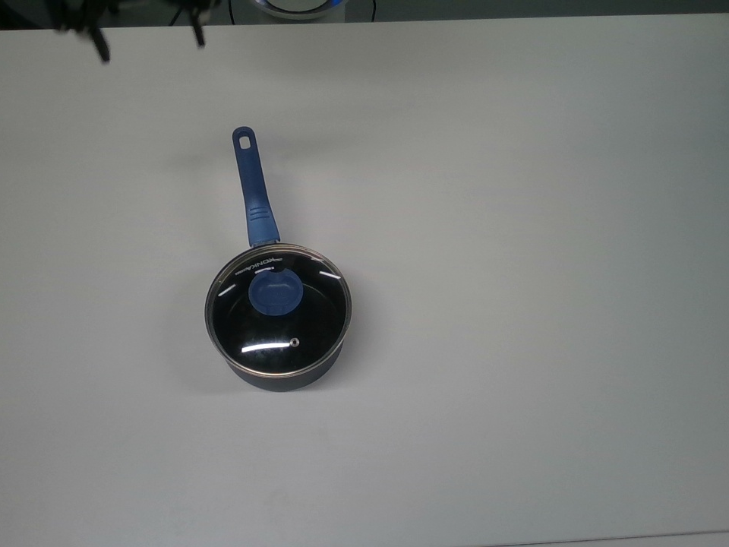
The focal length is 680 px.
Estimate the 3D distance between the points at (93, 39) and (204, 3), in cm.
10.9
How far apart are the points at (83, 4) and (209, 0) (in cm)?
11.5
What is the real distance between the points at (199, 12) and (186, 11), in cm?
1.2
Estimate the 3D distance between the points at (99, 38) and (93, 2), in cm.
5.1
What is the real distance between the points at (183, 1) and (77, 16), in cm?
9.8
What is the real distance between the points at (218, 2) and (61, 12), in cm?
13.6
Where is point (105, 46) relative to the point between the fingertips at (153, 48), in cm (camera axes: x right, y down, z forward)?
-4.4, 0.1, -0.7
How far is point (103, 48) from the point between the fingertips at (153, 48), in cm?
4.6
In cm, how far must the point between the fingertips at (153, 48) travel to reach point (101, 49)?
4.9
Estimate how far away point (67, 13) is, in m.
0.612
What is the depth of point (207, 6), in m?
0.617
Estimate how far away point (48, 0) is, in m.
0.582
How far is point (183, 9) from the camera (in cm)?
61.5
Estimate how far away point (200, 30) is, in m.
0.643
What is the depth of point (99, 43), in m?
0.634
